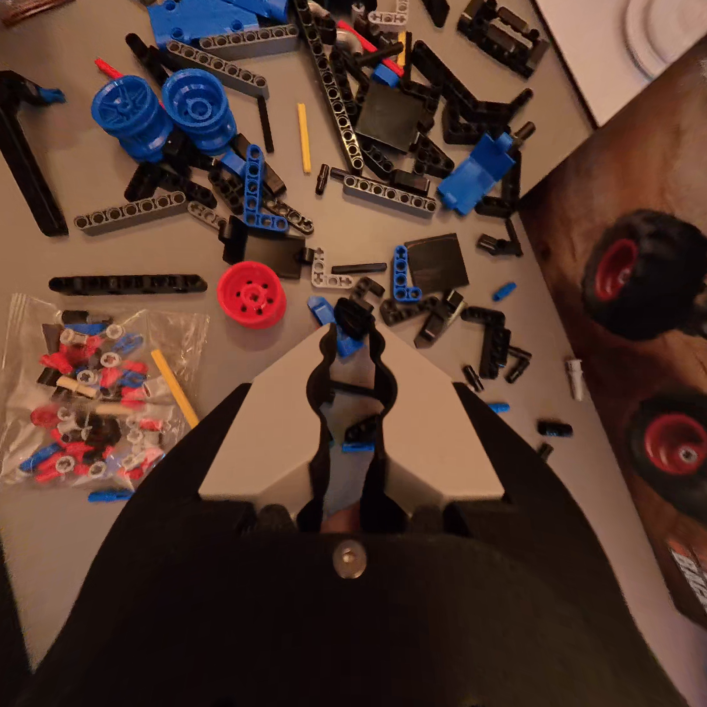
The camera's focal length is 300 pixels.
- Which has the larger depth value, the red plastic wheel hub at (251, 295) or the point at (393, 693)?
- the red plastic wheel hub at (251, 295)
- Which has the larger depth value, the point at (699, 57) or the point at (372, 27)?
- the point at (372, 27)
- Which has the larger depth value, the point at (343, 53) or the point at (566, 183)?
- the point at (343, 53)
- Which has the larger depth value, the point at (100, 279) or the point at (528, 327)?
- the point at (528, 327)
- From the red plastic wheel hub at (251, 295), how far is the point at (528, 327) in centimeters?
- 16.1 cm
